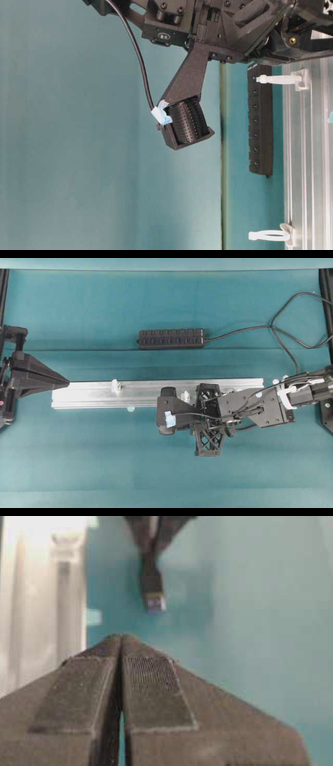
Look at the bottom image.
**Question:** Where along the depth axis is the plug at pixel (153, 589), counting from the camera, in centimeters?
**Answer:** 46.5 centimeters, roughly.

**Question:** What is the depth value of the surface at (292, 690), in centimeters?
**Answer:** Approximately 45.7 centimeters.

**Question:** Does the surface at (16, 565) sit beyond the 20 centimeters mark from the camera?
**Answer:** yes

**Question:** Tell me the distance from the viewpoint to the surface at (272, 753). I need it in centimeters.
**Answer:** 8.2 centimeters or so.

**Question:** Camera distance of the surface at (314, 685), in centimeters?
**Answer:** 46.1 centimeters from the camera.

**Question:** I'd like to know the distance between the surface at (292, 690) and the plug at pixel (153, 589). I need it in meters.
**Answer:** Around 0.120 meters, point to point.

